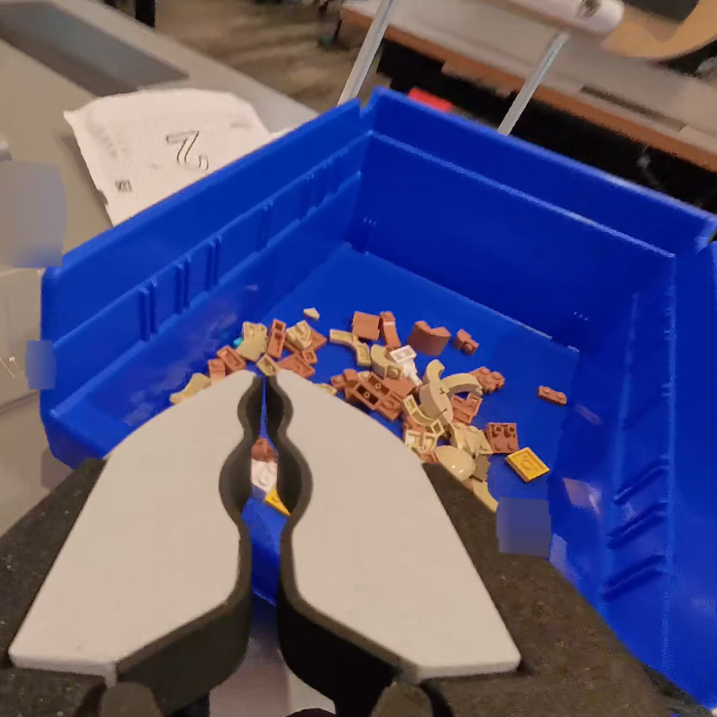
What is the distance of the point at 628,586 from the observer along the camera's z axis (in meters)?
0.184

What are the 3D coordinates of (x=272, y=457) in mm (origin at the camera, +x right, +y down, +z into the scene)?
(-42, 47, 242)

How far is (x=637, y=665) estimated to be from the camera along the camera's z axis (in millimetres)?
68

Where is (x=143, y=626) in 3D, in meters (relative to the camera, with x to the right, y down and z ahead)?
(-0.027, 0.034, 0.060)

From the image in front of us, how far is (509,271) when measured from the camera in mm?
389

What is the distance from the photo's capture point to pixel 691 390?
0.236 m

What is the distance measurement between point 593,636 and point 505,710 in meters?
0.018

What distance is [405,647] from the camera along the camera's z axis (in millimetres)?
64

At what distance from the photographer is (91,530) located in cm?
7.3

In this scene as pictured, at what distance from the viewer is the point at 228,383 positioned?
11.4cm

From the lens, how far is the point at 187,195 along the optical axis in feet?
0.682

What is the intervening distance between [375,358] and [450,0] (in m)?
2.144

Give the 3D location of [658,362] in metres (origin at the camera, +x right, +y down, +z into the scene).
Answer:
(0.134, 0.005, 0.277)

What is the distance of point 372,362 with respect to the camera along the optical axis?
1.041ft
